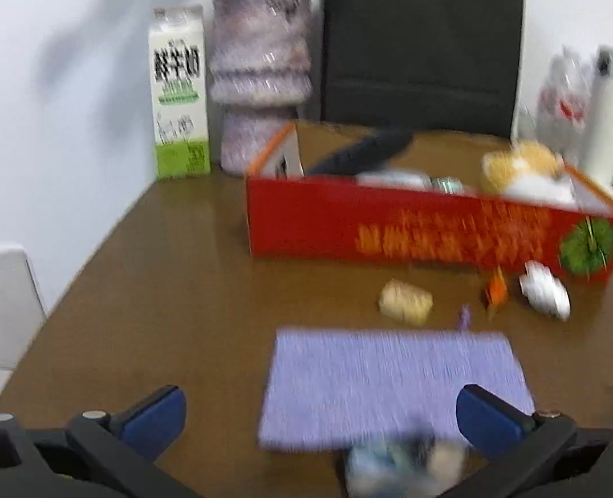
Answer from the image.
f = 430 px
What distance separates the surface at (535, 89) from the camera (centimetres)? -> approx. 60.2 cm
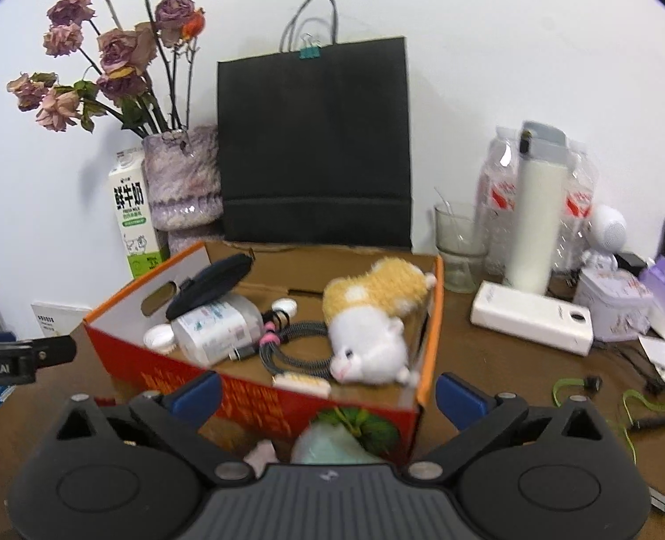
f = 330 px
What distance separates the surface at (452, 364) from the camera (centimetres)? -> approx. 29.7 cm
